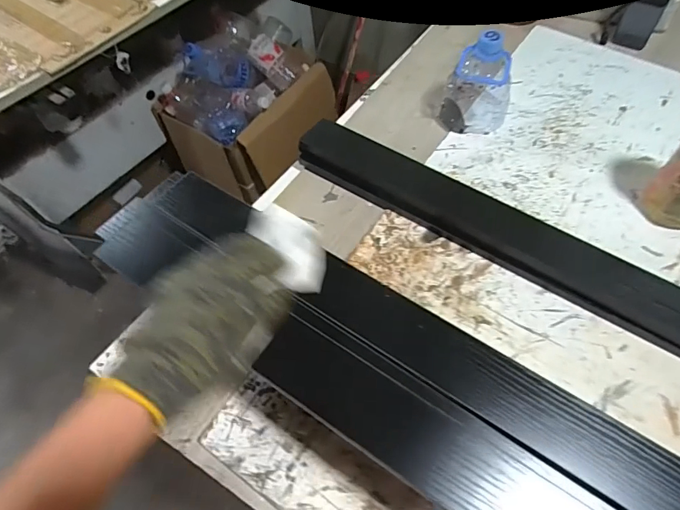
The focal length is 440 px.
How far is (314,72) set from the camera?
1397mm

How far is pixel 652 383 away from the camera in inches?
16.96

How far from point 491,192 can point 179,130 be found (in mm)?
1160

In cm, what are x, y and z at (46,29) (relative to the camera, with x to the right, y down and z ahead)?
(-56.2, -43.5, 89.5)

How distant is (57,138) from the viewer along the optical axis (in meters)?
1.25

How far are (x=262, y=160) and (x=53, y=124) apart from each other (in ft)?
1.79

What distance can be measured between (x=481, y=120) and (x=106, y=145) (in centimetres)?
110.7

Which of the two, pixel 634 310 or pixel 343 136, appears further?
pixel 343 136

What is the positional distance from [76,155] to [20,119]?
14.4 centimetres

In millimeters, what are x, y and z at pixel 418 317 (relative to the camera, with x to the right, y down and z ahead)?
(70, 55, 385)

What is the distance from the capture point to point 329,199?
59.5cm

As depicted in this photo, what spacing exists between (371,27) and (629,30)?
3.899ft

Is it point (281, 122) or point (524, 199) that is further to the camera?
point (281, 122)

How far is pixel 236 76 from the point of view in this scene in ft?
4.43

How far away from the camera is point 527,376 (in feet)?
1.15

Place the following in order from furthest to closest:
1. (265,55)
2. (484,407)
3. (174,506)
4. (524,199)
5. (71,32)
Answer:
(265,55) > (174,506) > (71,32) > (524,199) > (484,407)

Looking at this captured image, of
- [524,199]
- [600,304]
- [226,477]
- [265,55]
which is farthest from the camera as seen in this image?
[265,55]

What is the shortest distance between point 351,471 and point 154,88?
1.32 meters

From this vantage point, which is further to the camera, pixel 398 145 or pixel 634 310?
pixel 398 145

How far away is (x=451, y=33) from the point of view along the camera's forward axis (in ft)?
2.59

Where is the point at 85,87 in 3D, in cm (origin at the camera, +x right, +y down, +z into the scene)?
(-68.1, -45.0, 124.2)

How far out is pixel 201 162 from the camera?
1514 millimetres

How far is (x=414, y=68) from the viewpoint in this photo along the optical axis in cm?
74.8
